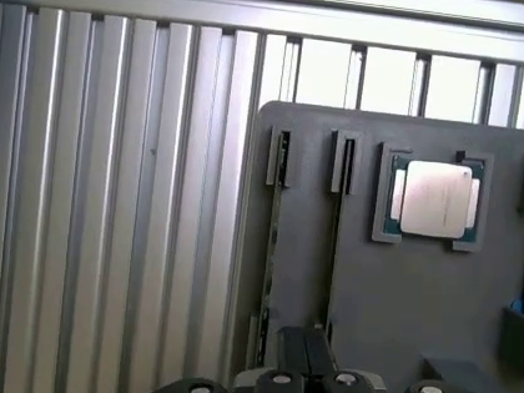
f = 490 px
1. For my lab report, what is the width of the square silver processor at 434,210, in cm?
About 4 centimeters.
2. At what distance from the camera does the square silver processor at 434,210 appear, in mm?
279 millimeters, roughly.
